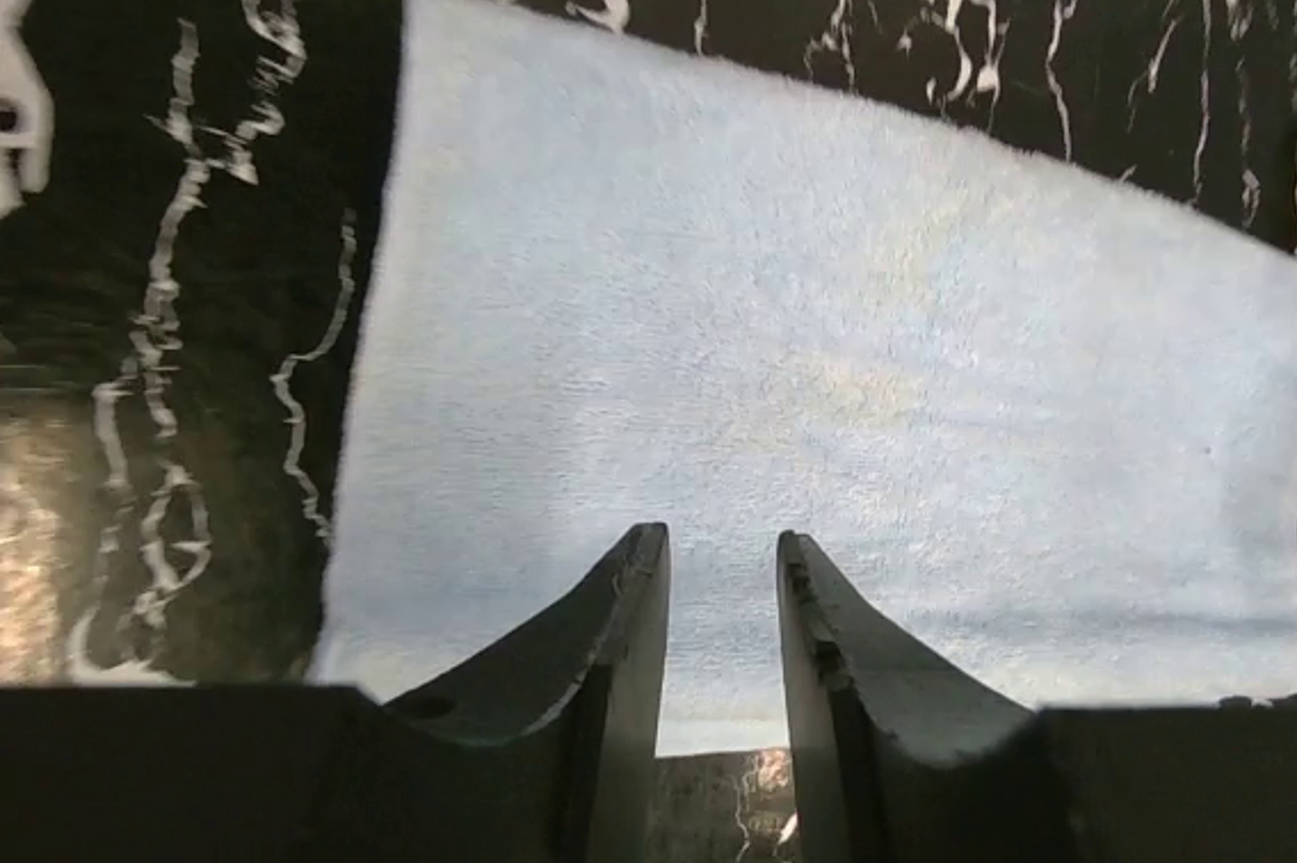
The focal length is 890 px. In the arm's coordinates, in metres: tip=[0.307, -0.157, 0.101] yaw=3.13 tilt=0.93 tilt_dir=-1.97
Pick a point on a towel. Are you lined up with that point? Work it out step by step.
Towel: at (734, 304)
Spot straight below the gripper: (578, 511)
Error right in the image ≈ 0.040 m
Error up in the image ≈ 0.053 m
Image right, in the arm's axes = (cos(yaw), sin(yaw)) = (cos(3.13), sin(3.13)) = (-1.000, 0.012)
Image up, in the arm's axes = (-sin(yaw), cos(yaw)) = (-0.012, -1.000)
Move = error right × image right + error up × image up = 0.040 × (-1.000, 0.012) + 0.053 × (-0.012, -1.000) = (-0.041, -0.053) m
Target = tip + move = (0.307, -0.157) + (-0.041, -0.053) = (0.266, -0.210) m
Length of the move = √((-0.041)² + (-0.053)²) = 0.067 m
Lined up (within 0.02 m)? 0.067 ≥ 0.02, so no
